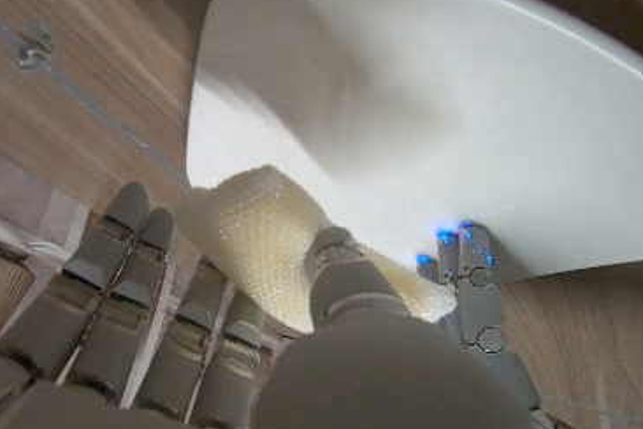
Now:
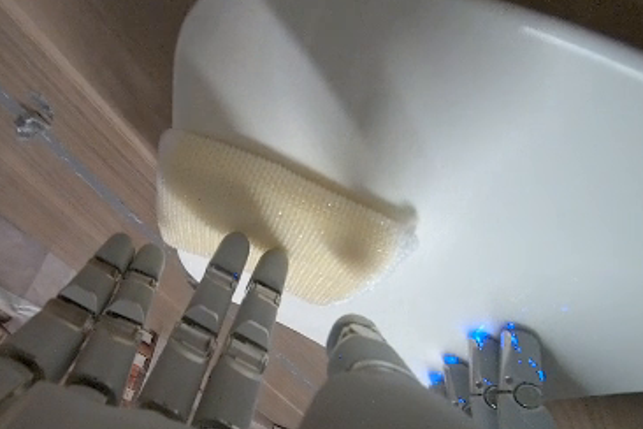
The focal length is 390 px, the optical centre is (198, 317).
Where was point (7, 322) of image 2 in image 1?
[25, 260]
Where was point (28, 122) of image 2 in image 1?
[30, 54]
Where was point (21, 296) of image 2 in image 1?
[34, 233]
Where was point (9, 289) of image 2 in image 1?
[22, 227]
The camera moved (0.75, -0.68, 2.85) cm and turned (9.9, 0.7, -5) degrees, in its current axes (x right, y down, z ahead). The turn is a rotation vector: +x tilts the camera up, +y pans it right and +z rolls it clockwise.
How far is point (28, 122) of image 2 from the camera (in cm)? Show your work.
Match in image 1: (30, 54)
Lens distortion: small, but non-square pixels can throw off triangulation
Depth by eye ≈ 23.4 cm
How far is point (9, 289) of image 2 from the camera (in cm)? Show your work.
Match in image 1: (22, 227)
Lens distortion: small, but non-square pixels can throw off triangulation
Depth by eye ≈ 48.8 cm
